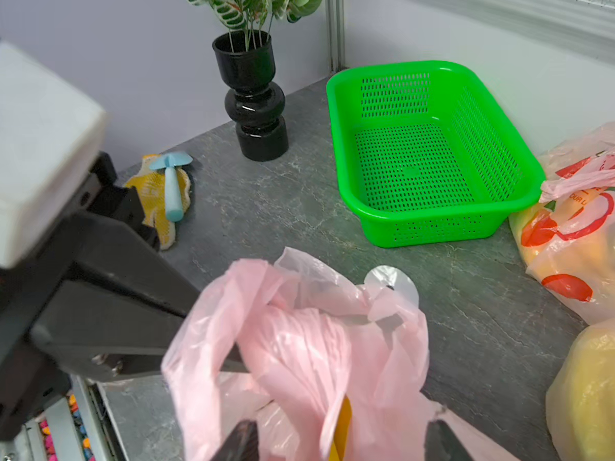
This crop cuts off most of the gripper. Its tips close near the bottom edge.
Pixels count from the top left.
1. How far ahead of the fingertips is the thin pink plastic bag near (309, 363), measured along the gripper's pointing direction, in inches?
~0.9 inches
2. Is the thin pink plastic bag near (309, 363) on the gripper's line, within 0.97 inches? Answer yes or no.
Yes
